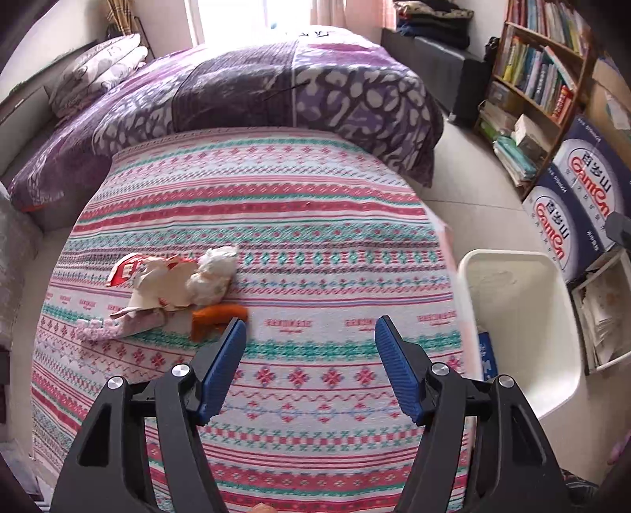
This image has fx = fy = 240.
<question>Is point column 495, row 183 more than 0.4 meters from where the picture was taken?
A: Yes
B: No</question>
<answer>A</answer>
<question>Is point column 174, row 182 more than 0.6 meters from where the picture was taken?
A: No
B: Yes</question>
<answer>A</answer>
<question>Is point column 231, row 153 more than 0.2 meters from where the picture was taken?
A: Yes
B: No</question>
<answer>A</answer>
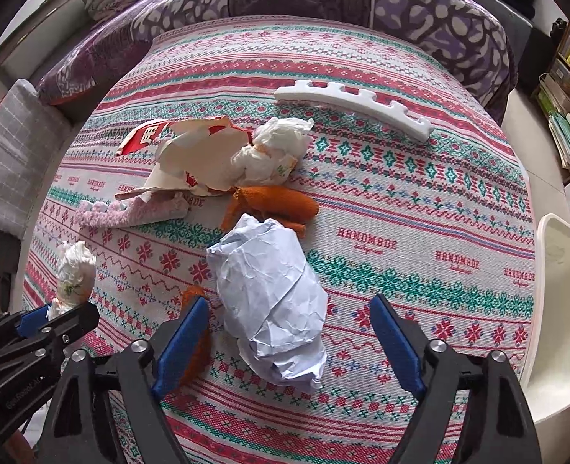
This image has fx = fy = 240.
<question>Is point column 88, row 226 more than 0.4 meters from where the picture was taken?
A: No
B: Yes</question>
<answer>A</answer>
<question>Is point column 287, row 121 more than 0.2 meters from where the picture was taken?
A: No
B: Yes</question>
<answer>A</answer>
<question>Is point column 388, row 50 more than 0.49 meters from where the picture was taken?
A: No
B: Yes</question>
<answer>A</answer>
